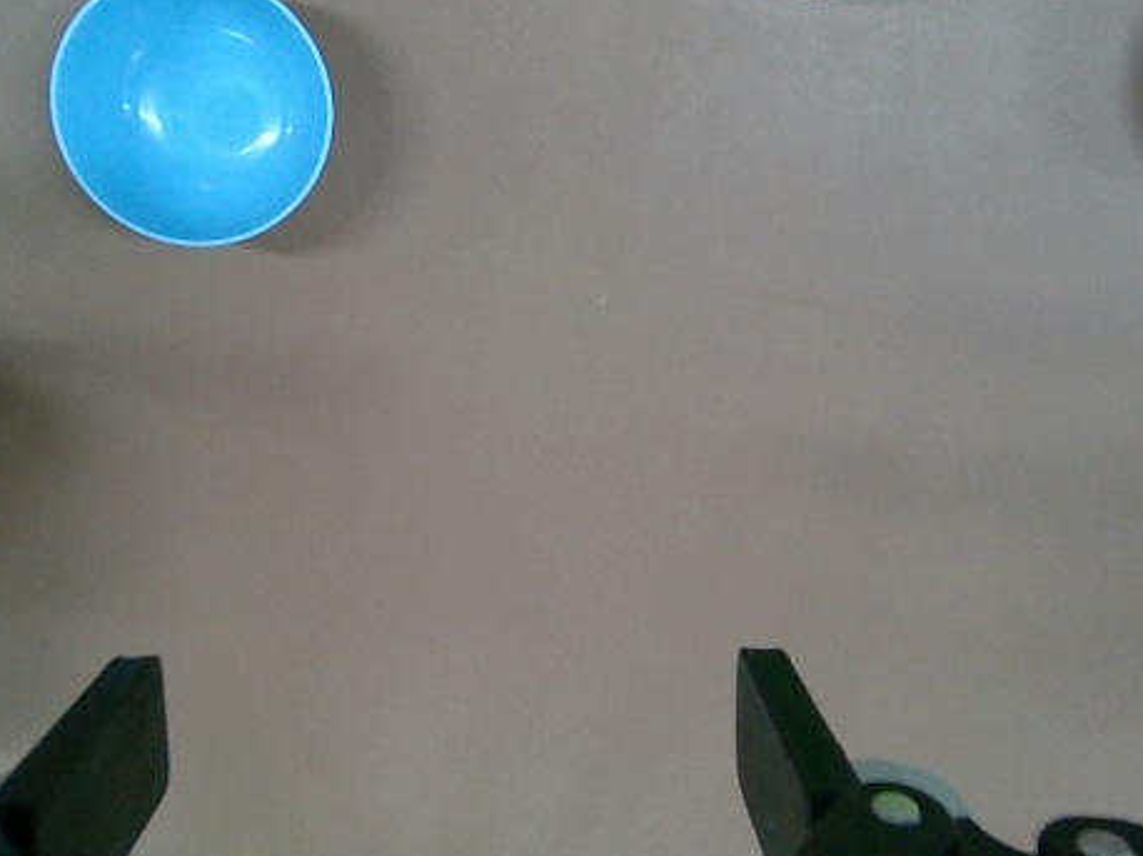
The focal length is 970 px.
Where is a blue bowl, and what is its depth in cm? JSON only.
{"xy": [190, 88], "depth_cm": 51.2}
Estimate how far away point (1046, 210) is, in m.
0.567
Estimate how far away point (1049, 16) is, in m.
0.541
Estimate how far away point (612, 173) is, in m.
0.544
